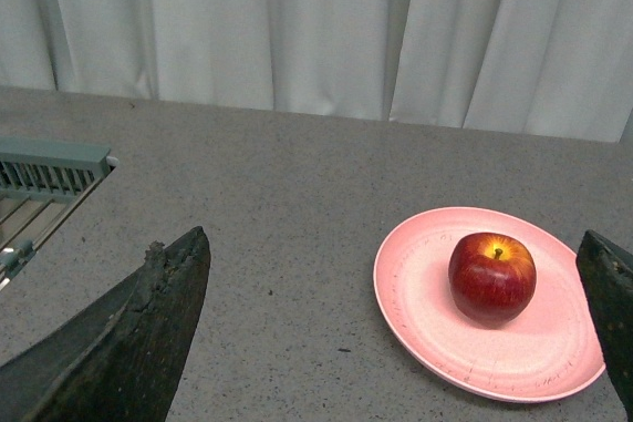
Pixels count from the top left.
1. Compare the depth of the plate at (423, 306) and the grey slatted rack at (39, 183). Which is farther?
grey slatted rack
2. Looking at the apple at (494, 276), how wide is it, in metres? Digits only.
0.075
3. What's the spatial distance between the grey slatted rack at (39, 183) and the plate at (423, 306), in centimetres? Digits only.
59.6
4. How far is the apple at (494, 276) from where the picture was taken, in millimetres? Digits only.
382
